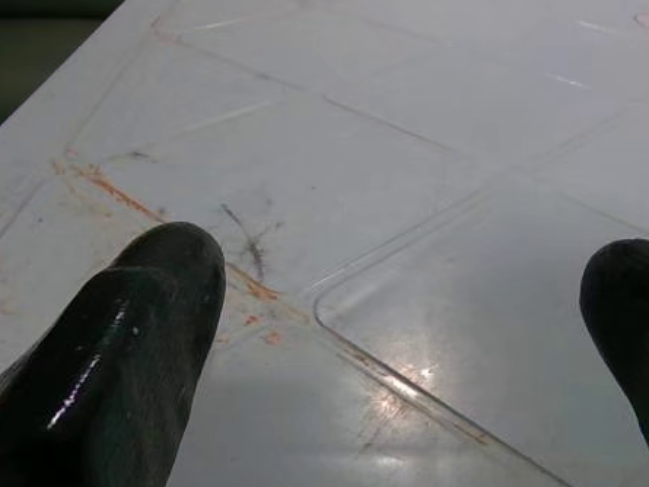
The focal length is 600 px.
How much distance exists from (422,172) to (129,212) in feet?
0.378

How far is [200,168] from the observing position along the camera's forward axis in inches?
9.56

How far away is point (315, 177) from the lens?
0.239 meters

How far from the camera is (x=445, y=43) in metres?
0.365

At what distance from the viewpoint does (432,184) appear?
0.236 meters

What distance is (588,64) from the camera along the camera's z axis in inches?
13.45

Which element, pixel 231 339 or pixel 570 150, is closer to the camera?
pixel 231 339

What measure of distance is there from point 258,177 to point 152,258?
152 millimetres

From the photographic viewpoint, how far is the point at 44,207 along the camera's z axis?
8.70 inches

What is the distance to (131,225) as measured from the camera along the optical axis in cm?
21.4

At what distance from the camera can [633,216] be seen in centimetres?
21.9

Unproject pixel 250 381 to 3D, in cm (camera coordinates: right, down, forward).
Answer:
(-2.0, 3.6, 16.2)

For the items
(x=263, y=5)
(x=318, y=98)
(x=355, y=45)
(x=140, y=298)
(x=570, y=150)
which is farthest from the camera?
(x=263, y=5)

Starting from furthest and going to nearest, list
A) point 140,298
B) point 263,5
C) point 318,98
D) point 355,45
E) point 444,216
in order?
point 263,5 → point 355,45 → point 318,98 → point 444,216 → point 140,298

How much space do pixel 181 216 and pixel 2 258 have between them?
58mm

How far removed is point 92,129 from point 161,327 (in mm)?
218

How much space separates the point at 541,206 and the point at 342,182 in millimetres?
79

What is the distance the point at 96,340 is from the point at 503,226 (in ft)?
0.570

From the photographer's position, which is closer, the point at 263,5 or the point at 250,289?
the point at 250,289

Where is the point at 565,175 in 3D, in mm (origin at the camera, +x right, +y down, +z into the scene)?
(101, -29, 242)

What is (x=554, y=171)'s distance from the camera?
245mm

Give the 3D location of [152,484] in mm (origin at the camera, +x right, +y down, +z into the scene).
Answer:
(-21, 30, 77)

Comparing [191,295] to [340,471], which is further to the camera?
[340,471]
